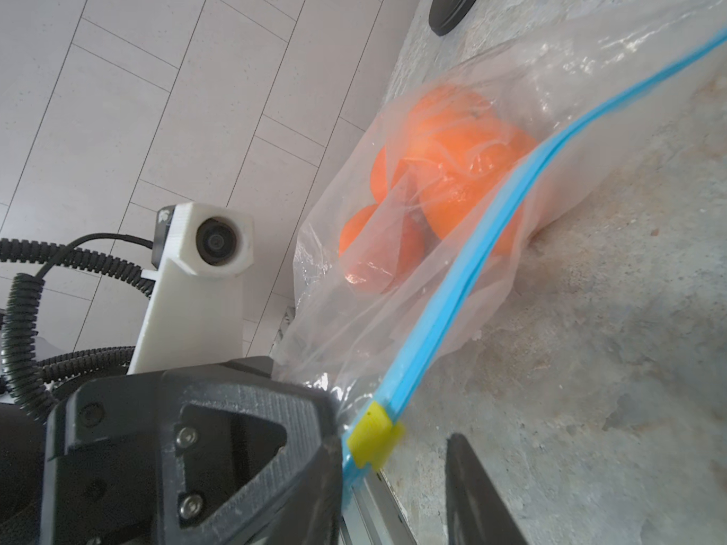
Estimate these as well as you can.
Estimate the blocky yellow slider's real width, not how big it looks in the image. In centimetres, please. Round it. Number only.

1

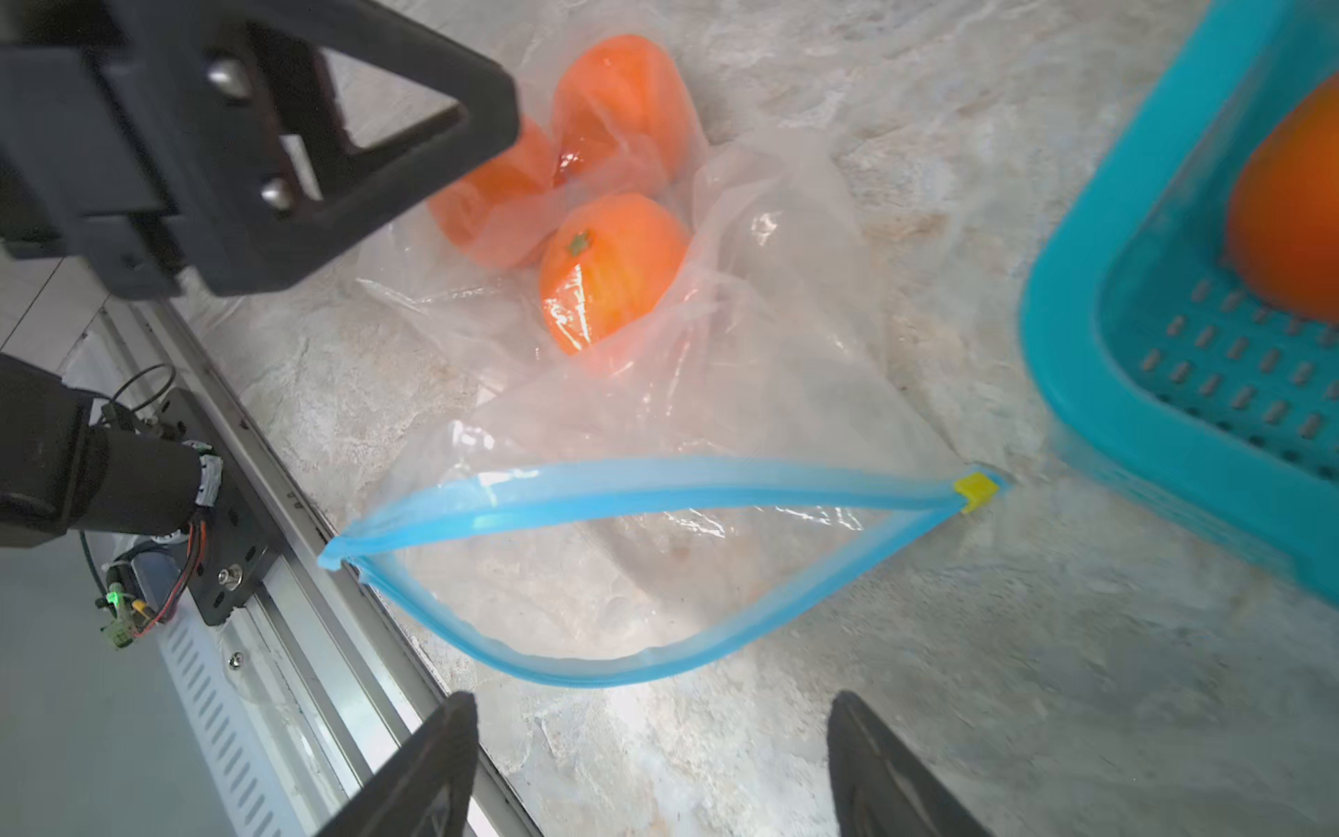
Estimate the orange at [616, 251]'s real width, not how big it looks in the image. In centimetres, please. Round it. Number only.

7

